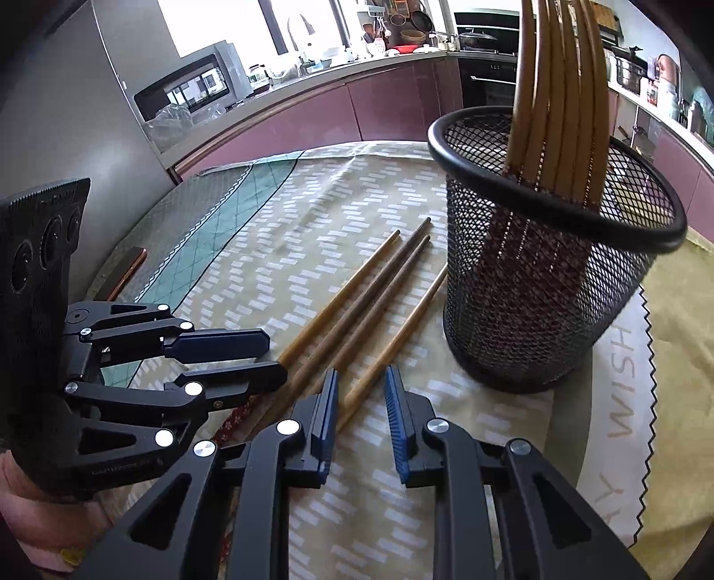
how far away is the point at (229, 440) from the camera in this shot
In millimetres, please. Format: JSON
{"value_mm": 123}
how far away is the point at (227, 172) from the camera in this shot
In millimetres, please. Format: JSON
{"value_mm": 349}
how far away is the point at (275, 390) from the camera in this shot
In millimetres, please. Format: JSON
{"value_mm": 132}
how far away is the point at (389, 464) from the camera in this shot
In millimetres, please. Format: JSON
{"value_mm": 103}
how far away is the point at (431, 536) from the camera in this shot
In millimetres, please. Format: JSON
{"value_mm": 80}
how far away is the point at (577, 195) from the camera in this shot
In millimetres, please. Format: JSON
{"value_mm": 69}
